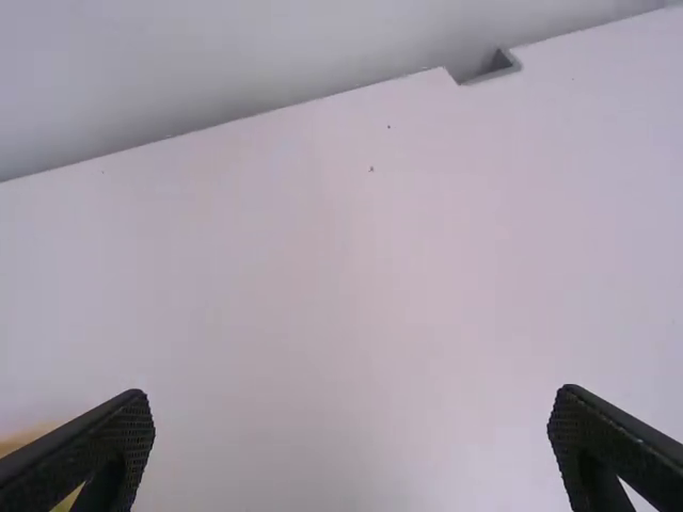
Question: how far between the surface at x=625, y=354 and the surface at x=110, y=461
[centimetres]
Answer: 26.5

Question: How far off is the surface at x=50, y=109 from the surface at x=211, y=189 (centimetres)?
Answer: 13.0

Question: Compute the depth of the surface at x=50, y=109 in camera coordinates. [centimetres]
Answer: 29.9

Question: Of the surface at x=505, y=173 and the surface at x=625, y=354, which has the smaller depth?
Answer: surface at x=625, y=354

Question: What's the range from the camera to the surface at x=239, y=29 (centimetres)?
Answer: 30.4

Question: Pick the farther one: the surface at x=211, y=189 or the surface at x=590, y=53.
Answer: surface at x=590, y=53

